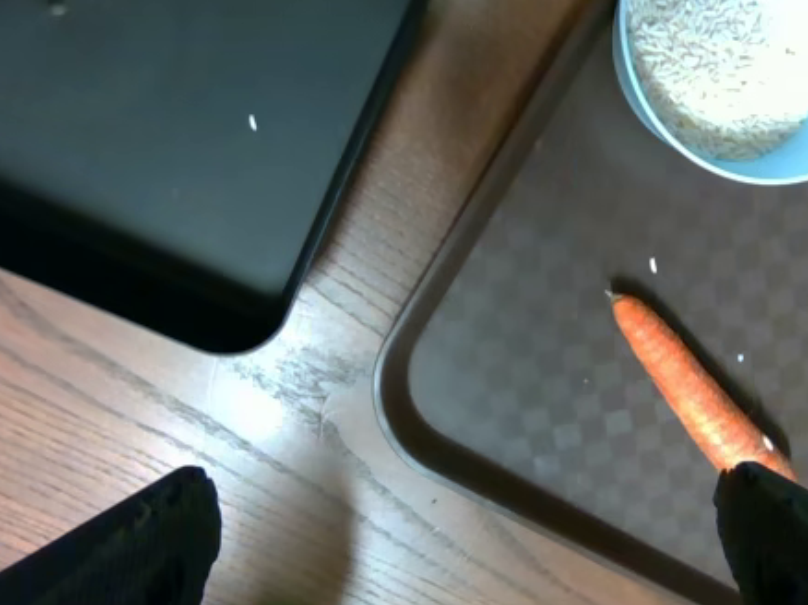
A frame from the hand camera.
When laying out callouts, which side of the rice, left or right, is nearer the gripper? left
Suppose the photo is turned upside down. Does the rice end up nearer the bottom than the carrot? yes
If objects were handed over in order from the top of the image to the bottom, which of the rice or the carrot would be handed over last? the carrot
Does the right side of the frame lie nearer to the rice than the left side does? yes
